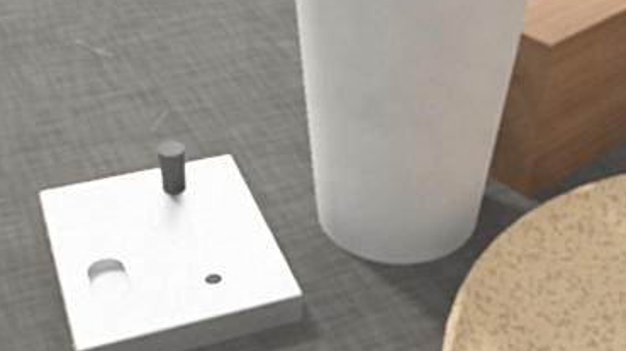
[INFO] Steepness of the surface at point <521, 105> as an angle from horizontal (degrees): 90
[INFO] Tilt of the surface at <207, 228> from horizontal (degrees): 0
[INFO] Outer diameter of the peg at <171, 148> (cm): 0.8
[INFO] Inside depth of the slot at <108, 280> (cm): 0.3
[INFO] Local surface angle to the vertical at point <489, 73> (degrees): 5
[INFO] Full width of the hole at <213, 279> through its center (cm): 0.5
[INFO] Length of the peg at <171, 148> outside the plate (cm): 1.4
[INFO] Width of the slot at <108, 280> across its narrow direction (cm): 1.0
